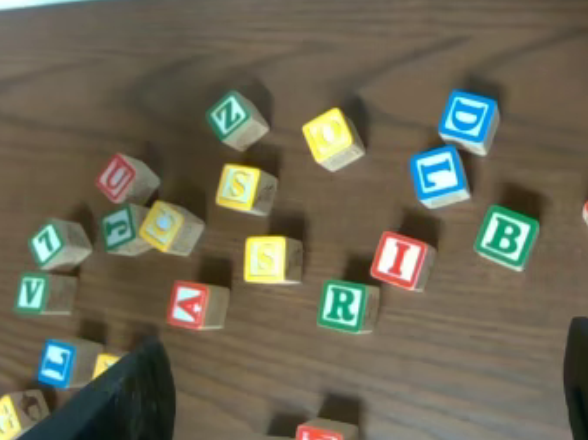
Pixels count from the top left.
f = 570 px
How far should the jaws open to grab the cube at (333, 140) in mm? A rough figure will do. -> Around 34 mm across.
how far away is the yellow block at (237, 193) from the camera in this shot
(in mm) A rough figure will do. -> I'd say 401 mm.
